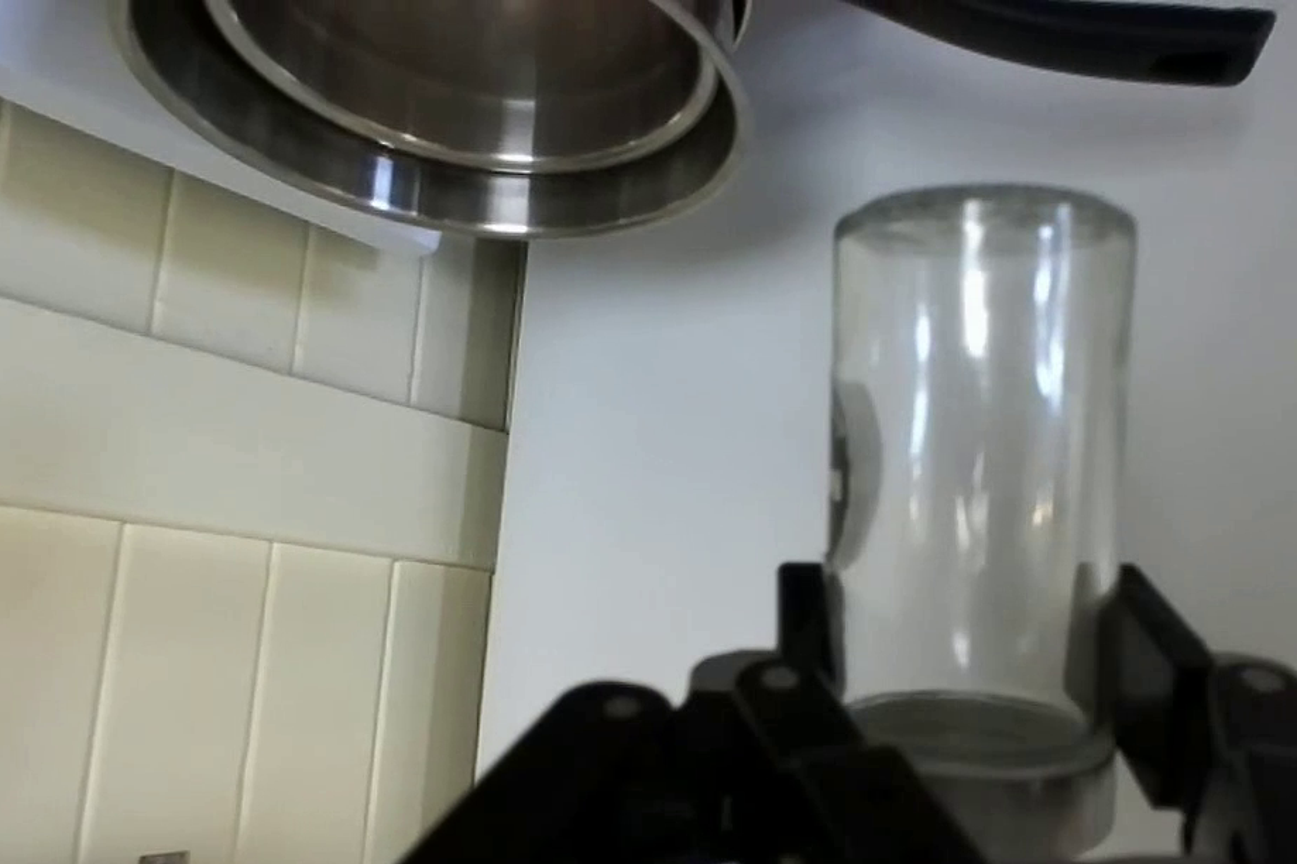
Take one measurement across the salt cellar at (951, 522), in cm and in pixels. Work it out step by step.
True size ≈ 4.2 cm
Opposite edges: (829, 517), (1117, 529)
Apparent size = sqrt((1117 - 829)^2 + (529 - 517)^2) = 288 px
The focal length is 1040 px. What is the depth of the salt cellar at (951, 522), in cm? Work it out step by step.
Distance = focal length * true size / apparent size = 1040 * 4.2 / 288 = 15.2 cm
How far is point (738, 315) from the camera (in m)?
0.590
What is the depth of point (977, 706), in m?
0.143
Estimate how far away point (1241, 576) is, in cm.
41.3
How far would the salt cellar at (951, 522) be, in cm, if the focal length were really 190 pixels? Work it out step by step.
Distance = focal length * true size / apparent size = 190 * 4.2 / 288 = 2.8 cm
